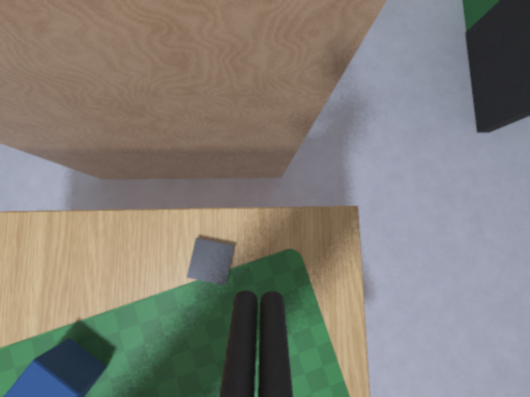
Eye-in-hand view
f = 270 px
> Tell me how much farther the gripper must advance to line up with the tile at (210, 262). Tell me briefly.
20.6 centimetres along the approach axis.
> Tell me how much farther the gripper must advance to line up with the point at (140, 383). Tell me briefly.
14.4 centimetres along the approach axis.
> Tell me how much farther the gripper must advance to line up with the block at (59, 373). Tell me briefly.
11.1 centimetres along the approach axis.
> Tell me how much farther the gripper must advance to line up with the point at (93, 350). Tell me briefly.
15.9 centimetres along the approach axis.
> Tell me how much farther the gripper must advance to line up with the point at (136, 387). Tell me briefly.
14.2 centimetres along the approach axis.
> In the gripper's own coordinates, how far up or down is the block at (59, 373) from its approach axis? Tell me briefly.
18.7 centimetres down.
